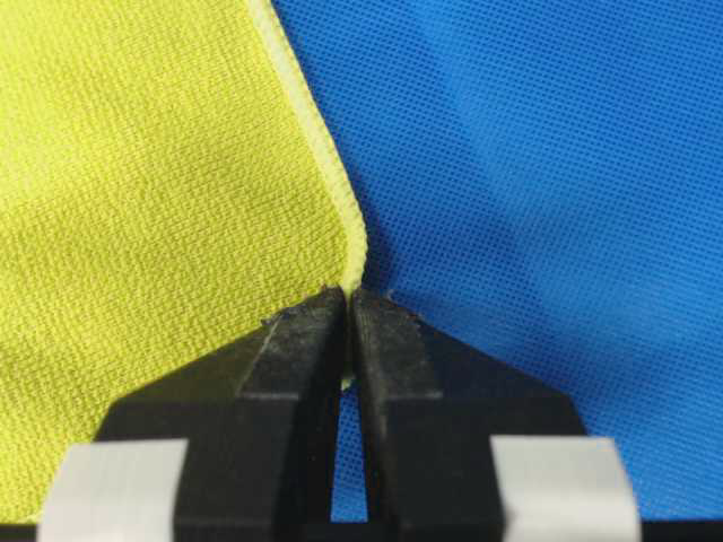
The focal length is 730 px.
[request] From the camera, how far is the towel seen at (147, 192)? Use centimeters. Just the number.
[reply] 16
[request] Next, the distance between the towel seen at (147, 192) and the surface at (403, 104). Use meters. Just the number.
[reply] 0.06
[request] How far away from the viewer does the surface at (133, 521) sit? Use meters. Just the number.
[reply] 0.07
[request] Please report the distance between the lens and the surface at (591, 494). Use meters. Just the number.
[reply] 0.08
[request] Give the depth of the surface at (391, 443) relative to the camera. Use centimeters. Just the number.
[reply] 8
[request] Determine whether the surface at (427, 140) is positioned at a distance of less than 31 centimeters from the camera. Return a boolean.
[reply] true
